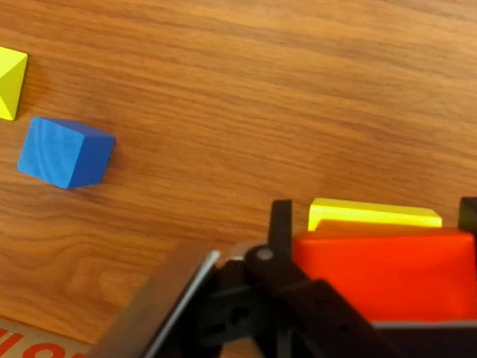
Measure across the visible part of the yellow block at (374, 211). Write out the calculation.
True span ≈ 6.2 cm
Edge pixels: (308, 214), (433, 210)
Apparent span = √((433 - 308)² + (214 - 210)²) = 125 px
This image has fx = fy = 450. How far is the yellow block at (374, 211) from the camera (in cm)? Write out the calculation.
Depth = focal length × true span / apparent span = 450 × 6.2 / 125 = 22.3 cm
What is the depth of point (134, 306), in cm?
9.8
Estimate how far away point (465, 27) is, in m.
0.224
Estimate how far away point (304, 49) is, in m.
0.235
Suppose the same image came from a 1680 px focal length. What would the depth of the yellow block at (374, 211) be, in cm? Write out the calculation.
Depth = focal length × true span / apparent span = 1680 × 6.2 / 125 = 83.3 cm
